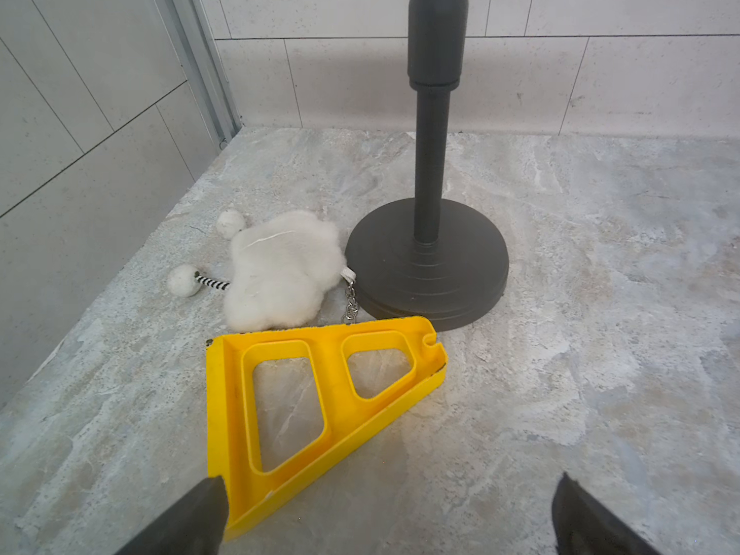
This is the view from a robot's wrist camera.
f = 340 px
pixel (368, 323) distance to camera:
19 centimetres
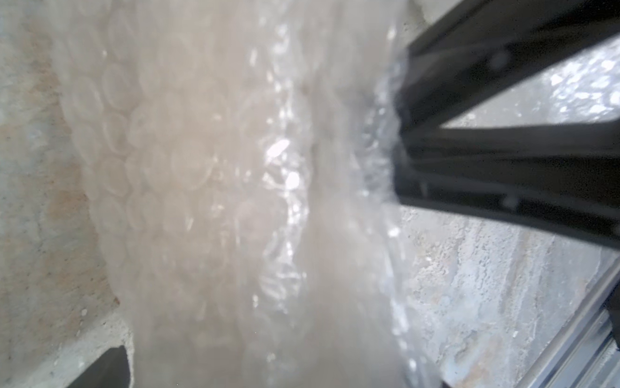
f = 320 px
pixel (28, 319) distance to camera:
9 centimetres
